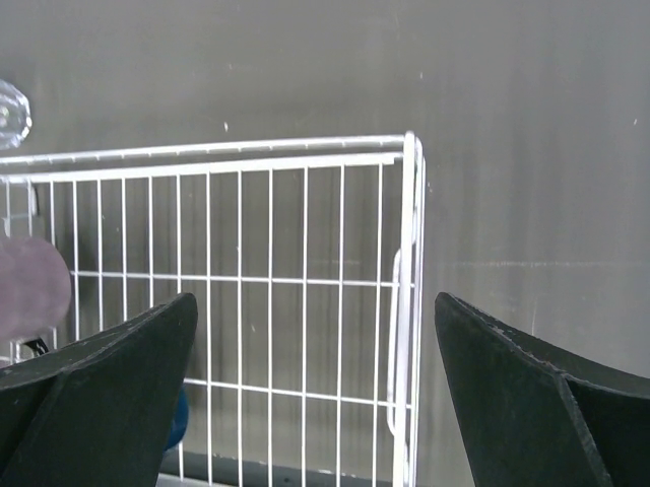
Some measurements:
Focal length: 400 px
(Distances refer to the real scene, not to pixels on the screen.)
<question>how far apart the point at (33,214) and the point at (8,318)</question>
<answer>about 6.0 inches</answer>
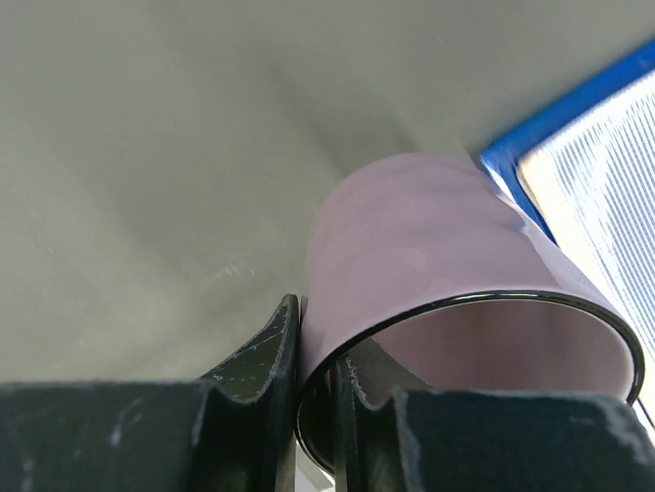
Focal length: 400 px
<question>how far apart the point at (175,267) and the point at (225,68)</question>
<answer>about 5.3 inches</answer>
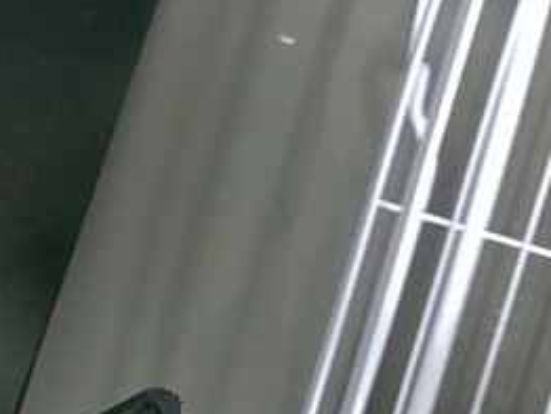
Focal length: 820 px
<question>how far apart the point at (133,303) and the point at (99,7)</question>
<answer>about 4.0 inches</answer>
